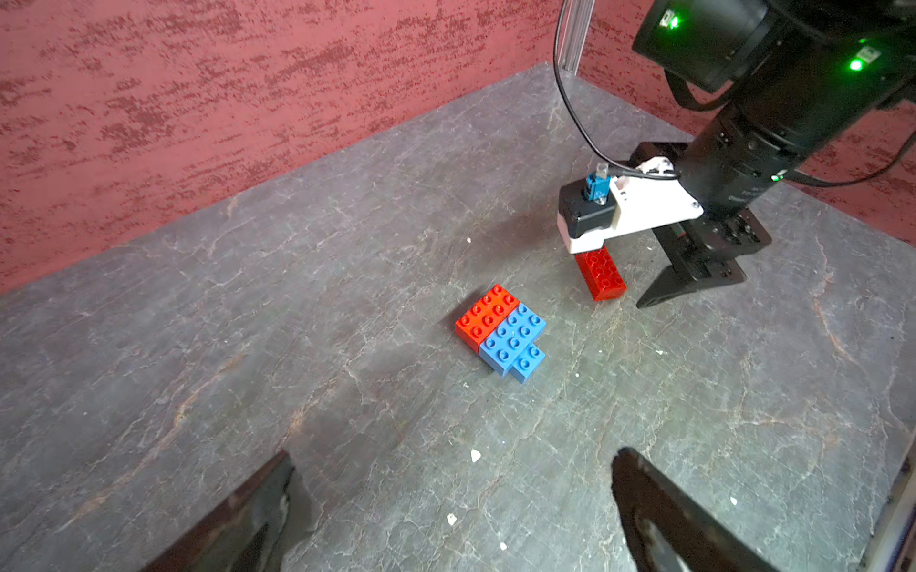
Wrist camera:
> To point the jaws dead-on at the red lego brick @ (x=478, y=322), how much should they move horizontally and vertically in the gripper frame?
23 millimeters to the right and 87 millimeters down
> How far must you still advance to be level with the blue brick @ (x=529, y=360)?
185 millimeters
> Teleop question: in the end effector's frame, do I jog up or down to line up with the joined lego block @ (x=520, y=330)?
down
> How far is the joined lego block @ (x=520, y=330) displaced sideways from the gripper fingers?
62 millimeters to the right
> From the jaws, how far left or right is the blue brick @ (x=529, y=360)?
73 millimeters to the right
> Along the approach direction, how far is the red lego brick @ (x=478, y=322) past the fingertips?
203 millimeters
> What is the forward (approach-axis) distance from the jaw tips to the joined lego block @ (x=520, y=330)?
192 millimeters
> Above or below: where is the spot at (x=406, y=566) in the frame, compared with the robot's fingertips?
below
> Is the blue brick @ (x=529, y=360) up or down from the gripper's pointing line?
down
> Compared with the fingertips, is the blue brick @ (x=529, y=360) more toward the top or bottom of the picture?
top
